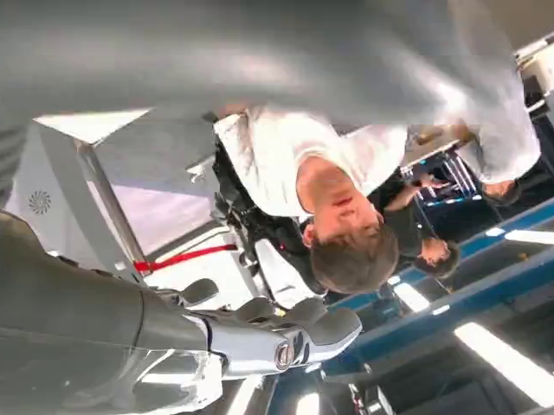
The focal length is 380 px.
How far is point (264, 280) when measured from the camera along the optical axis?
2.197m

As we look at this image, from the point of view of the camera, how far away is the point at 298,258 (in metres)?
2.086

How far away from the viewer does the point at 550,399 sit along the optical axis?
2.139 m

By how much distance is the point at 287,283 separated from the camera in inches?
82.99

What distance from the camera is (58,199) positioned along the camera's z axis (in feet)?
4.283

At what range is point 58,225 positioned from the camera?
51.51 inches

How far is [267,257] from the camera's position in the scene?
2.143 m
